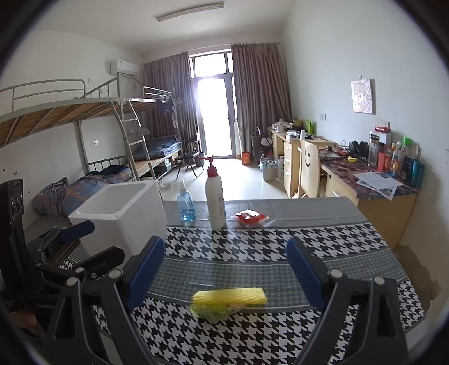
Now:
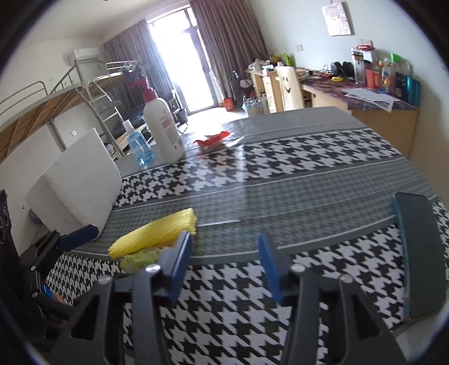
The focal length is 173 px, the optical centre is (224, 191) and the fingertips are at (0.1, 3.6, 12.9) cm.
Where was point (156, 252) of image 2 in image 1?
[226, 305]
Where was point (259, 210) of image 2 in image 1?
[286, 282]
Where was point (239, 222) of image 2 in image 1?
[273, 289]
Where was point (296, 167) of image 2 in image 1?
[311, 255]
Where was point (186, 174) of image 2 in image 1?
[230, 244]
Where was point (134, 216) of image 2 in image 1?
[186, 269]
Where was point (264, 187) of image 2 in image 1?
[289, 267]
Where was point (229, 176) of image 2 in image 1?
[265, 254]
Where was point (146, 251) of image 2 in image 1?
[218, 304]
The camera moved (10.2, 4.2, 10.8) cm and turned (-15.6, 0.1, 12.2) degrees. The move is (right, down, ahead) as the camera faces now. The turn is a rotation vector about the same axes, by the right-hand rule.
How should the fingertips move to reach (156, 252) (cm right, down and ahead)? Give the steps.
Same point in image 1: (226, 305)
Lens distortion: too large to triangulate
Depth ≈ 15.8 cm
Right of the camera ≈ -6.9 cm
Down from the camera ≈ 6.3 cm
Offset = (right, down, depth) - fingertips = (-6.9, 6.3, 15.8) - (0.1, 3.6, 12.9) = (-7.0, 2.7, 2.9) cm
Between the fingers? no
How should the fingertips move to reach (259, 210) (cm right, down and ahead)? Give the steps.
Same point in image 1: (286, 282)
Lens distortion: too large to triangulate
Depth ≈ 20.9 cm
Right of the camera ≈ 4.4 cm
Down from the camera ≈ 2.3 cm
Offset = (right, down, depth) - fingertips = (4.4, 2.3, 20.9) - (0.1, 3.6, 12.9) = (4.3, -1.3, 8.0) cm
Between the fingers? no
